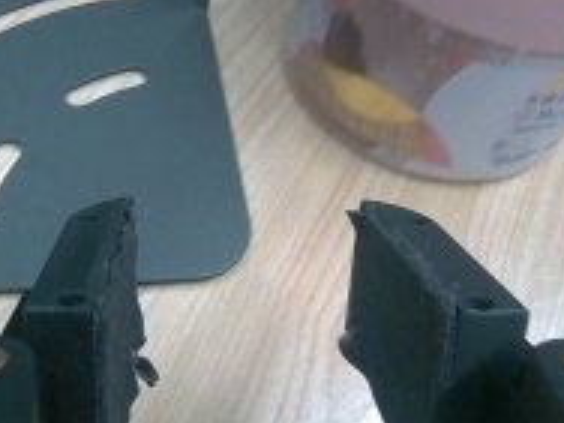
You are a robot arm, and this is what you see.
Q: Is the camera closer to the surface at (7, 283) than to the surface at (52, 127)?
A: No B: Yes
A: B
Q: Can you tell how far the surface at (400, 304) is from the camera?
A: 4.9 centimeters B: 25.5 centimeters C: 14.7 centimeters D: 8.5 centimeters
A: D
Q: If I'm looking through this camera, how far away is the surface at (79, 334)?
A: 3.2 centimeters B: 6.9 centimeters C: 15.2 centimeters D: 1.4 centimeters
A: B
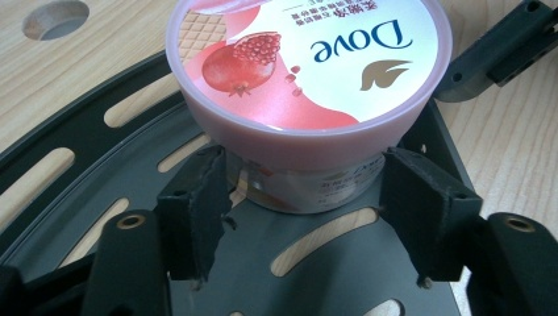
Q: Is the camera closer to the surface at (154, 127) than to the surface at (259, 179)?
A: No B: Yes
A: A
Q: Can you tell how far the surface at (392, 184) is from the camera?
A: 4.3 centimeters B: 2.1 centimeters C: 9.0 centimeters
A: C
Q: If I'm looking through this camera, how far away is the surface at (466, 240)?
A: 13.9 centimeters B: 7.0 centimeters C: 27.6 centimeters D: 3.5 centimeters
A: B
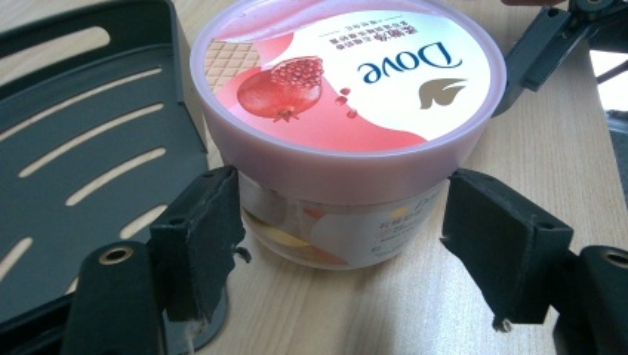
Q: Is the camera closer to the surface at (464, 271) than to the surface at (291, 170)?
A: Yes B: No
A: B
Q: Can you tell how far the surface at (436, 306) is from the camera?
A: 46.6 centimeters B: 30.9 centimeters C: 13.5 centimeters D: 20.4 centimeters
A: C
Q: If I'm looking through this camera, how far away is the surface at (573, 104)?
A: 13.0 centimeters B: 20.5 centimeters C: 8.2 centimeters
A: B
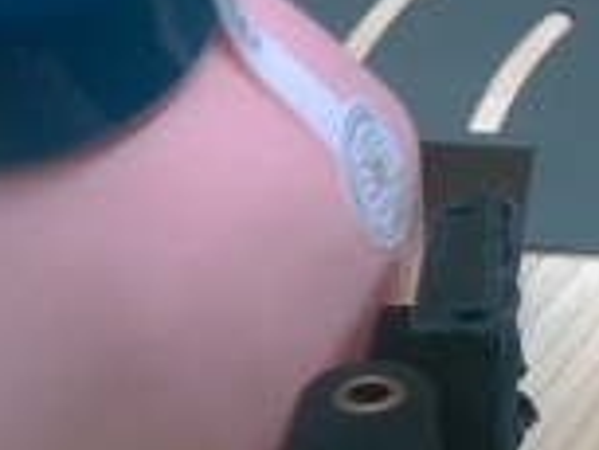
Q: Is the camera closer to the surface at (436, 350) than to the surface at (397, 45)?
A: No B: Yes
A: B
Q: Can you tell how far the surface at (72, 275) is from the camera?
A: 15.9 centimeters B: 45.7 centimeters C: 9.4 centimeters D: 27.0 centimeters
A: C
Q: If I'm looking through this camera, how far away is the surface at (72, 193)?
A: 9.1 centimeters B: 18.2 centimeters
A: A
